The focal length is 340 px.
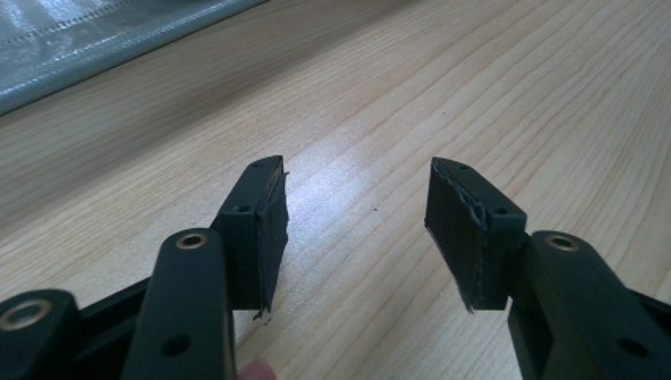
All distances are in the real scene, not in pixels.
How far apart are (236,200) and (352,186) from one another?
6.6 centimetres

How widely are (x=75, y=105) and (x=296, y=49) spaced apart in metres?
0.095

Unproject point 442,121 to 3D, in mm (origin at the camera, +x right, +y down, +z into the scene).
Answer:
(50, -33, 161)

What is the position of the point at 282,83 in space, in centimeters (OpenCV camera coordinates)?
(-2.4, -4.8, 15.4)

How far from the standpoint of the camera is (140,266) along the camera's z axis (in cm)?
11.2

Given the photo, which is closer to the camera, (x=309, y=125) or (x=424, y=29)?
(x=309, y=125)

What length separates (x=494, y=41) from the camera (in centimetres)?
19.4

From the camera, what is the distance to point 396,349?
0.115 m

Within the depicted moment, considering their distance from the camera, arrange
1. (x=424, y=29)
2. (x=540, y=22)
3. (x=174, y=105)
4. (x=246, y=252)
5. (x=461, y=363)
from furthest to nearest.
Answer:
(x=540, y=22), (x=424, y=29), (x=174, y=105), (x=461, y=363), (x=246, y=252)

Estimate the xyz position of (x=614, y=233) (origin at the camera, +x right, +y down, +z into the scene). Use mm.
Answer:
(124, 19, 151)

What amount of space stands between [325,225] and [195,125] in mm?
66

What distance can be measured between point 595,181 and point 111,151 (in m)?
0.211

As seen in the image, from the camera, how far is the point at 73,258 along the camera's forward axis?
109 millimetres

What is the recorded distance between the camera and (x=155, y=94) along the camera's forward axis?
0.140 metres

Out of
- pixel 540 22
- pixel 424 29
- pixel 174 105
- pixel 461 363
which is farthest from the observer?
pixel 540 22

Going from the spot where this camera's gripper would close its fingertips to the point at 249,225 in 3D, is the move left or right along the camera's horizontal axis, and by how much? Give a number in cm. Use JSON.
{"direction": "left", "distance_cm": 2.3}

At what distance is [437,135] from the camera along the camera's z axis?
6.19 inches

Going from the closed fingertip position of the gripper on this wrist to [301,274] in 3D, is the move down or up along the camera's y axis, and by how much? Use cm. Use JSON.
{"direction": "down", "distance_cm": 3.4}

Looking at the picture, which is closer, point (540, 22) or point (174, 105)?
point (174, 105)

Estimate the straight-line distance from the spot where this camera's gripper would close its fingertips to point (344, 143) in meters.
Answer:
0.042

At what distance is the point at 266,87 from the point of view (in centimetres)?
15.2

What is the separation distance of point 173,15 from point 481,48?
0.520 feet

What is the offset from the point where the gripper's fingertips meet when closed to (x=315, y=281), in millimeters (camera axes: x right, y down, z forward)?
(-12, 36, 12)

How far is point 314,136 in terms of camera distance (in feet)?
0.477

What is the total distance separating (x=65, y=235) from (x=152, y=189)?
0.097 feet

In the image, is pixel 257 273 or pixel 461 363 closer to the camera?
pixel 257 273

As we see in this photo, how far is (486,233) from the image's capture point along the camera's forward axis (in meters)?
0.073
